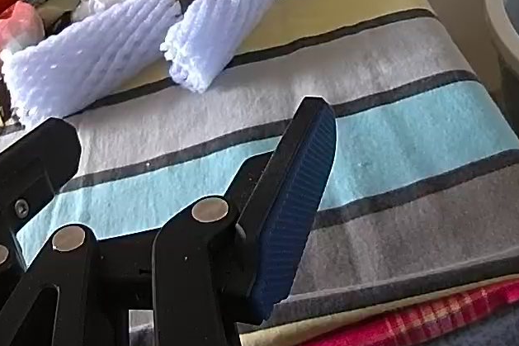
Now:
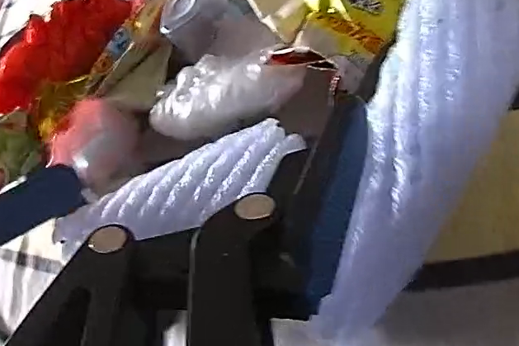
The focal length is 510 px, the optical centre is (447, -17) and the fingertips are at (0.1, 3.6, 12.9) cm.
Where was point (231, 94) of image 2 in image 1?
out of view
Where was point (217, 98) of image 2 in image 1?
out of view
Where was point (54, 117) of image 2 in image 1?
out of view
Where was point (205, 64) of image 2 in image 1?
out of view
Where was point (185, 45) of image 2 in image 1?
out of view
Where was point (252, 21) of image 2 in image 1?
out of view
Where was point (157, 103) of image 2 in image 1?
[79, 4]
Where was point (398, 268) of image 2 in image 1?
[229, 44]
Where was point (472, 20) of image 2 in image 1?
out of view
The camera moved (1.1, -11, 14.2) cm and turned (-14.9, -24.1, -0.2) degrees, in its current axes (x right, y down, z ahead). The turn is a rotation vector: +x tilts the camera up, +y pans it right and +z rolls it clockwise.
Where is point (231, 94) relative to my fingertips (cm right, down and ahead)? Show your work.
In image 1: out of view, so can't triangulate
Depth by eye ≈ 16.4 cm
Right of the camera ≈ -7.6 cm
Down from the camera ≈ 3.9 cm
Offset = (right, down, depth) − fingertips = (-7.6, 3.9, 16.4) − (0.1, 3.6, 12.9) = (-7.7, 0.3, 3.5) cm
Between the fingers? no
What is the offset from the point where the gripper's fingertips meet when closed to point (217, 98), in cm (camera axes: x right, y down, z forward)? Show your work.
In image 1: out of view, so can't triangulate
Depth by eye ≈ 16.5 cm
Right of the camera ≈ -8.2 cm
Down from the camera ≈ 4.1 cm
Offset = (right, down, depth) − fingertips = (-8.2, 4.1, 16.5) − (0.1, 3.6, 12.9) = (-8.3, 0.5, 3.6) cm
Between the fingers? no
